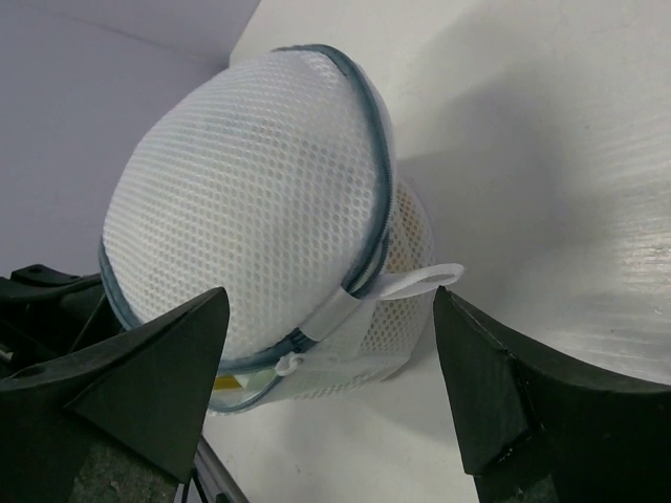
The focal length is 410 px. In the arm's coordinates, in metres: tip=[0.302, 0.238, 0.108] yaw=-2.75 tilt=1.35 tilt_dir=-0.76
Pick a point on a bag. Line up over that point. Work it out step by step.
Bag: at (262, 193)
Where the gripper would land: (512, 310)
Error right in the image ≈ -0.022 m
Error up in the image ≈ 0.045 m
Image right, in the arm's axes = (cos(yaw), sin(yaw)) = (cos(-2.75), sin(-2.75)) = (-0.924, -0.382)
Image up, in the arm's axes = (-sin(yaw), cos(yaw)) = (0.382, -0.924)
Move = error right × image right + error up × image up = -0.022 × (-0.924, -0.382) + 0.045 × (0.382, -0.924) = (0.038, -0.033) m
New position = tip + move = (0.302, 0.238) + (0.038, -0.033) = (0.340, 0.205) m
Distance to move = √(0.038² + (-0.033)²) = 0.050 m
Lined up already (within 0.02 m)? 0.050 ≥ 0.02, so no
